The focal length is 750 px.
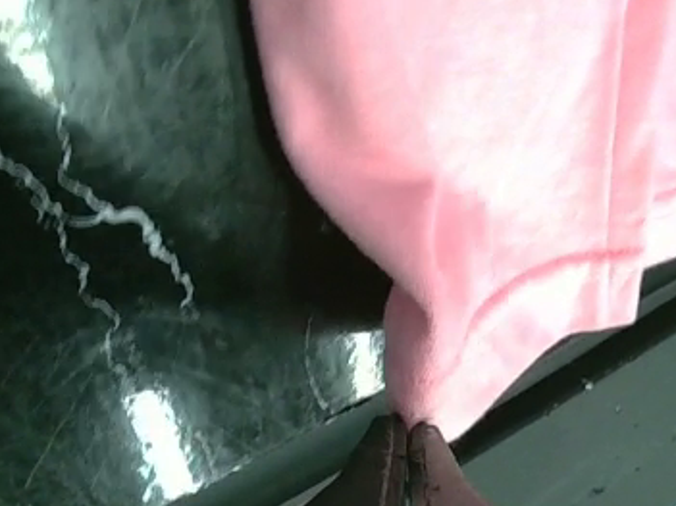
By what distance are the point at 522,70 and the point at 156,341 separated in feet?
0.310

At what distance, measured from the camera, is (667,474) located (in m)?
0.312

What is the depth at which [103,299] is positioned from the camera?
0.437 feet

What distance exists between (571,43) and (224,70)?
0.081m

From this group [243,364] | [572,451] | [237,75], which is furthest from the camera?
[572,451]

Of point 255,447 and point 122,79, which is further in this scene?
point 255,447

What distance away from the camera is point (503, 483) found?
0.234m

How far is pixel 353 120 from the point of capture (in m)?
0.133

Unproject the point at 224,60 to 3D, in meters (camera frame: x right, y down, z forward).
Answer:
(-0.018, -0.031, 0.129)

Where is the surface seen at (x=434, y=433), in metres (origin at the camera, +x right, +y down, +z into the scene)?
(0.017, 0.032, 0.128)

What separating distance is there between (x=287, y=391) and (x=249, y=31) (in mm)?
76

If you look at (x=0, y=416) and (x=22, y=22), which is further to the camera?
(x=0, y=416)

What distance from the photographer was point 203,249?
14.0 cm

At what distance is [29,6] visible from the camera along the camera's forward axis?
111 mm

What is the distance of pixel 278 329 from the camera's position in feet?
0.517

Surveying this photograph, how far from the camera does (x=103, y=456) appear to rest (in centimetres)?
14.6

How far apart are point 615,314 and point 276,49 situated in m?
0.122

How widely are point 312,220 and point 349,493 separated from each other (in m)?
0.065

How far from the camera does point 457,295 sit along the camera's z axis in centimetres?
15.1

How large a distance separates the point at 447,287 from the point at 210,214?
0.153 feet

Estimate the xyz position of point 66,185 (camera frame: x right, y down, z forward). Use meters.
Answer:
(-0.041, -0.010, 0.122)

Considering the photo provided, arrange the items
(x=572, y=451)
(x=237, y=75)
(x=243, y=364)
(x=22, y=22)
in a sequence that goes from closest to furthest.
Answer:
(x=22, y=22), (x=237, y=75), (x=243, y=364), (x=572, y=451)

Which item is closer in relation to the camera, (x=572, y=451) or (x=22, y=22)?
(x=22, y=22)
